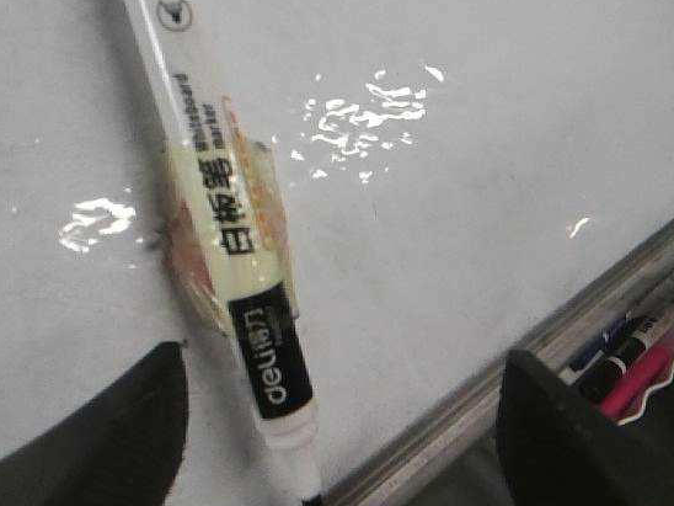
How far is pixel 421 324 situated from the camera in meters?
0.195

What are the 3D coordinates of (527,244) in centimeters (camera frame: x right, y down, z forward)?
(6.9, -0.3, 22.0)

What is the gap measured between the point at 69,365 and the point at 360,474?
92 millimetres

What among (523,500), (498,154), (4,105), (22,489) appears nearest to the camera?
(22,489)

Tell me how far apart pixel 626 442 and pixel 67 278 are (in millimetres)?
114

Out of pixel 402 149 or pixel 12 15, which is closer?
pixel 12 15

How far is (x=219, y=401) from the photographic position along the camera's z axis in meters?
0.161

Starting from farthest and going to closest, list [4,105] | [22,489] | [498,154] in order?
[498,154] > [4,105] > [22,489]

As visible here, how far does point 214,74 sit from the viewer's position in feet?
0.407

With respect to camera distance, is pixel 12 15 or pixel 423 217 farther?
pixel 423 217

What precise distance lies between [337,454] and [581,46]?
0.170 m

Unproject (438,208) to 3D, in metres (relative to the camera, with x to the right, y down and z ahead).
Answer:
(0.033, -0.014, 0.194)

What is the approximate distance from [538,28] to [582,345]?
12.3cm

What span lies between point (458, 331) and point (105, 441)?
141 millimetres

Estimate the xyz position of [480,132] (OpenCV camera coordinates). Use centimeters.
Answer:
(4.8, -4.0, 20.1)

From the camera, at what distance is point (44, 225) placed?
5.26 inches

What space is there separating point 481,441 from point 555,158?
10.4cm

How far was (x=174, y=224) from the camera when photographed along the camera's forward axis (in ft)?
0.457

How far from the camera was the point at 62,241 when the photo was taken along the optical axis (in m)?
0.136

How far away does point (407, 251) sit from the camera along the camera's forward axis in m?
0.189

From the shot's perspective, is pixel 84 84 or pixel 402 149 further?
pixel 402 149

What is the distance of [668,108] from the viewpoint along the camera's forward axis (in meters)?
0.259

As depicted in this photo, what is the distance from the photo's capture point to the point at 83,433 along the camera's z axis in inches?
3.26
